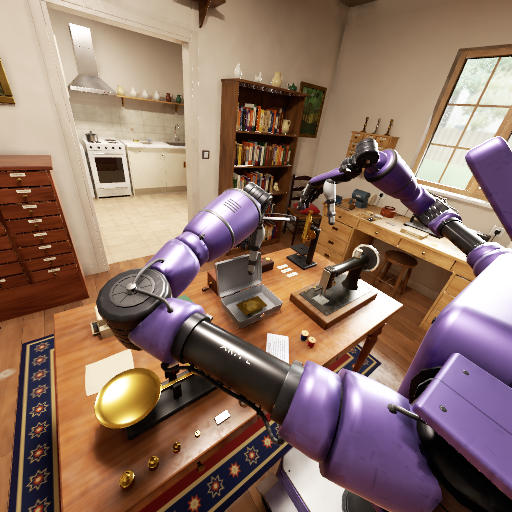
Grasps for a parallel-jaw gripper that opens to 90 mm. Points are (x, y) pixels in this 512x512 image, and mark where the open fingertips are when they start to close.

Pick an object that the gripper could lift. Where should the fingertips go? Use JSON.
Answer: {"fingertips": [[115, 491], [138, 471]]}

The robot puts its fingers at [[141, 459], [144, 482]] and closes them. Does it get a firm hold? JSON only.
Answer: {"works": false, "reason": "misses"}

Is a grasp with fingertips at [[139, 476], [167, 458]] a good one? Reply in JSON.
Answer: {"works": true}

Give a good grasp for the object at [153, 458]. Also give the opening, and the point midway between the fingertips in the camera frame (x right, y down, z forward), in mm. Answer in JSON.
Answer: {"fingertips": [[152, 454], [155, 476]], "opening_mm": 50, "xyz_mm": [-261, 532, 607]}

